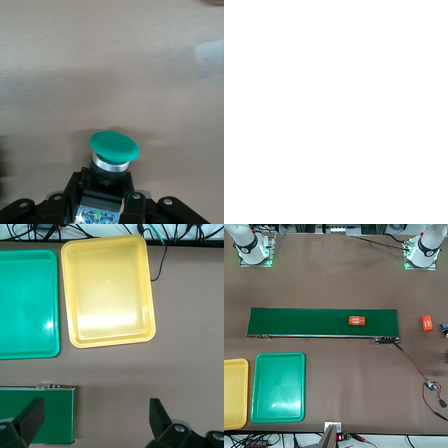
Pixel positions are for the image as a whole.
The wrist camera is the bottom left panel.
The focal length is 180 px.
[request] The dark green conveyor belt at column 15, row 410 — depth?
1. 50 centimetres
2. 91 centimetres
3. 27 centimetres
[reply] 1
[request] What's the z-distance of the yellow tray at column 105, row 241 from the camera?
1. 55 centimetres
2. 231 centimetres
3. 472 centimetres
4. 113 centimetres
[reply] 1
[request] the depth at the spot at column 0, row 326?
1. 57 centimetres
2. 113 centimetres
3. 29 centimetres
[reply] 1
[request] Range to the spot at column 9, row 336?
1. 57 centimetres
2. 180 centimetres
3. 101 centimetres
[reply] 1
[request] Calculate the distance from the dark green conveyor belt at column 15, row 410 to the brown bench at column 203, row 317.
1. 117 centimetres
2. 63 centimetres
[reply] 2
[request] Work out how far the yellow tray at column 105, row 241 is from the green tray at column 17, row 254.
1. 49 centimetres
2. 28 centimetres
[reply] 2
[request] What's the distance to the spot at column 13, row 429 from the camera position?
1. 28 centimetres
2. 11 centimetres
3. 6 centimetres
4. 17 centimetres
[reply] 2
